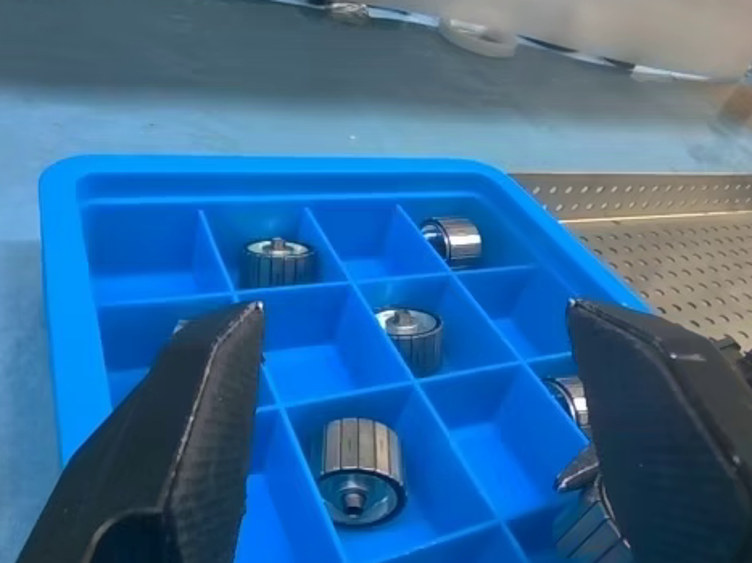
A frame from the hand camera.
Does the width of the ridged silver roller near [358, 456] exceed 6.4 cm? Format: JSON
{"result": false}
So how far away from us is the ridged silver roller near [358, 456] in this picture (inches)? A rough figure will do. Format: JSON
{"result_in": 8}
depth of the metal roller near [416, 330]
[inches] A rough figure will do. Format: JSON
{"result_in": 11}
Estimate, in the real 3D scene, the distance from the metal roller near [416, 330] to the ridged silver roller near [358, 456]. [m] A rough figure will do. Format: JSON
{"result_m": 0.08}
